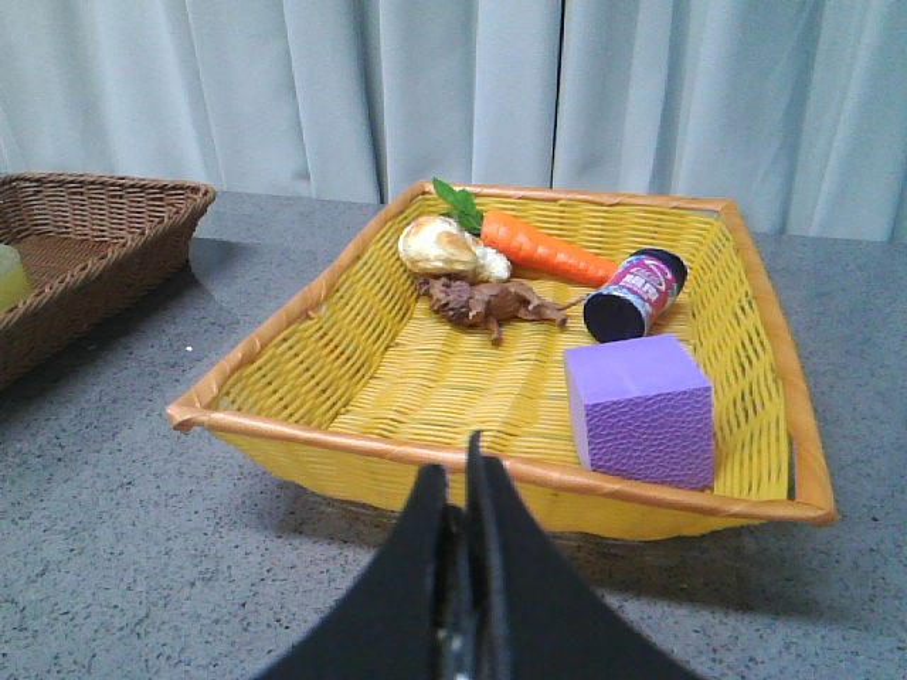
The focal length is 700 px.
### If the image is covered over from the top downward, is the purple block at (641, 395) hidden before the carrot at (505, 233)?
No.

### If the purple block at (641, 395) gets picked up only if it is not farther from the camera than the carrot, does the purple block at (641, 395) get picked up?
Yes.

